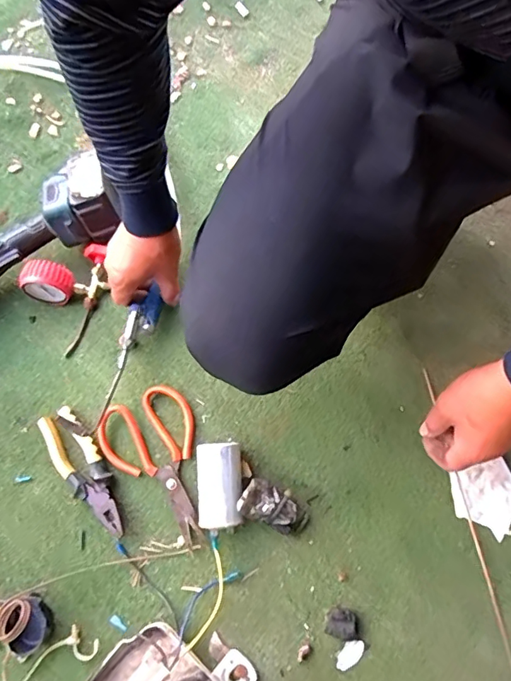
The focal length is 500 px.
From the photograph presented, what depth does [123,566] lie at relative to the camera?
59.6 centimetres

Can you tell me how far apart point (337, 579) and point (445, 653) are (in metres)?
0.136

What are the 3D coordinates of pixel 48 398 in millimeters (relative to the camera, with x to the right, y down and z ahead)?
(-270, 76, 654)

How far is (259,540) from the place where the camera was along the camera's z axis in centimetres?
59.4

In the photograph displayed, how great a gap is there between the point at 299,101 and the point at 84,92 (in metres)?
0.189

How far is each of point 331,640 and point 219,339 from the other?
0.399m

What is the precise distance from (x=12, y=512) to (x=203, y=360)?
0.378m

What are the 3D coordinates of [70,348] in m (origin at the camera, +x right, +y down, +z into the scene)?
(-0.247, 0.011, 0.668)

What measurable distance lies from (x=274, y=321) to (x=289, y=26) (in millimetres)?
707

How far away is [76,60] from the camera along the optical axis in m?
0.412

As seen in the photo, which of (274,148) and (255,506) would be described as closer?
(274,148)

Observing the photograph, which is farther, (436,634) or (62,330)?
(62,330)

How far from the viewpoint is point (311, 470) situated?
610 mm

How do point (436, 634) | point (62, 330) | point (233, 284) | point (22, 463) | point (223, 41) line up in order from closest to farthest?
1. point (233, 284)
2. point (436, 634)
3. point (22, 463)
4. point (62, 330)
5. point (223, 41)

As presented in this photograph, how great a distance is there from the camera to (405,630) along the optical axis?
1.836ft

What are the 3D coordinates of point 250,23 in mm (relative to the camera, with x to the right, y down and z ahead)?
(-8, -547, 863)

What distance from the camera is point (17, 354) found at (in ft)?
2.216

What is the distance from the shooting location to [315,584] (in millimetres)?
579

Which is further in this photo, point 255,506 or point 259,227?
point 255,506

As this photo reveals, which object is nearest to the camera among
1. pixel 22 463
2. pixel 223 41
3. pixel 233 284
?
pixel 233 284

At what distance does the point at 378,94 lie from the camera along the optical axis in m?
0.394

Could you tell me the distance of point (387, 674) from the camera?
1.812 ft

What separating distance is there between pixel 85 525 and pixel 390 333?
18.03 inches
